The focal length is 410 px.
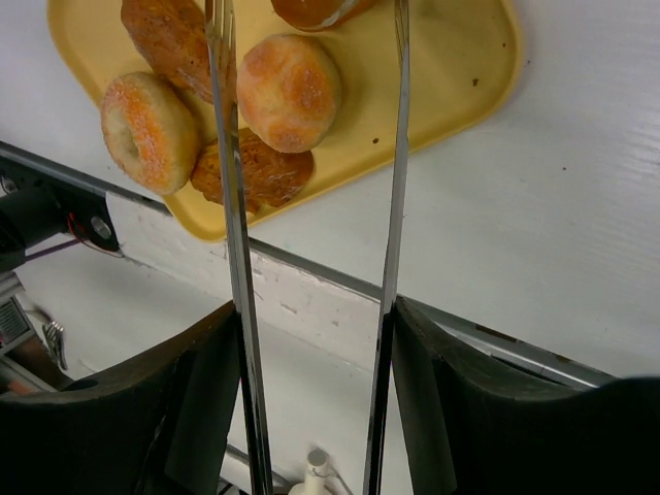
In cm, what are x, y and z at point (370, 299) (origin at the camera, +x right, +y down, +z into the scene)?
(3.0, 3.9, 32.1)

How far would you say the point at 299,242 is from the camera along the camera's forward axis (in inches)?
12.86

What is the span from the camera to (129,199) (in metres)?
0.416

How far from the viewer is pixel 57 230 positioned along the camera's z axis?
0.480 meters

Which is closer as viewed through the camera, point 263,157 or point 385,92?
point 385,92

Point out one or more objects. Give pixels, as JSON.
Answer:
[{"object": "roll", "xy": [315, 8]}]

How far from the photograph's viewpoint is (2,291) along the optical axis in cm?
73.8

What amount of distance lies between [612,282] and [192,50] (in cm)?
28.4

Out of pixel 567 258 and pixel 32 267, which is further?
pixel 32 267

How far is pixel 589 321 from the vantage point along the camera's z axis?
243 mm

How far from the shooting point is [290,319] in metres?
0.386

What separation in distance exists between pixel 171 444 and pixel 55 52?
40.0 centimetres

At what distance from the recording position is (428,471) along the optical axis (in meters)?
0.090

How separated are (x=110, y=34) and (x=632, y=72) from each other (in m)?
0.334

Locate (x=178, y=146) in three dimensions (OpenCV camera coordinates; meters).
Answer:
(-0.105, -0.071, 0.280)

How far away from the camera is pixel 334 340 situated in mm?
371

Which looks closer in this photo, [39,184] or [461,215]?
[461,215]

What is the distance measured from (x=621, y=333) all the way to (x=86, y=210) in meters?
0.507
